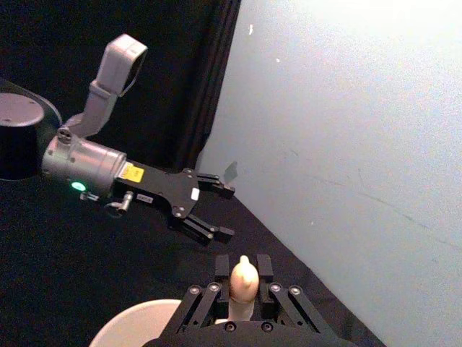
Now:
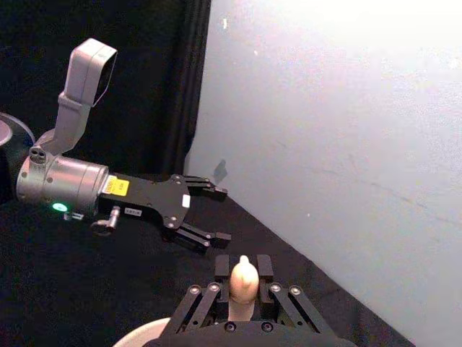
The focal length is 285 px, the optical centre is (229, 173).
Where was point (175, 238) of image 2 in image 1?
[181, 227]
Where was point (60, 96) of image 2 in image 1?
[92, 84]
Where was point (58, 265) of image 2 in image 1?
[69, 242]
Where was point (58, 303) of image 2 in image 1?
[67, 275]
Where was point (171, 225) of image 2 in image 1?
[178, 214]
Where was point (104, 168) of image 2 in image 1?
[122, 154]
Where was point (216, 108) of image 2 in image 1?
[234, 111]
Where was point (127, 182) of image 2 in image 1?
[142, 170]
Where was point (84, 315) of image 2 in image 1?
[89, 289]
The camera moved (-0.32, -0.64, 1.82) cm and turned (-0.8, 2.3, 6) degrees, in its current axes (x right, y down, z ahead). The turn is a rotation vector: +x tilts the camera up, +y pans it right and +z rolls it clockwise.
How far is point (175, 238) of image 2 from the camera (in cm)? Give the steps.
Match in image 1: (181, 227)
Lens distortion: small
With the camera's turn undone = (181, 227) rotated by (0.8, -2.3, -6) degrees = (175, 229)
Parallax in y = 229 − 238 = -9 px, too small to triangulate
Depth by eye ≈ 30.2 cm
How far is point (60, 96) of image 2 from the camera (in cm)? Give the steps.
Match in image 1: (92, 84)
Lens distortion: small
With the camera's turn undone = (92, 84) rotated by (0.8, -2.3, -6) degrees = (68, 94)
Parallax in x = 68 − 60 = 8 px, too small to triangulate
Depth by eye ≈ 22.8 cm
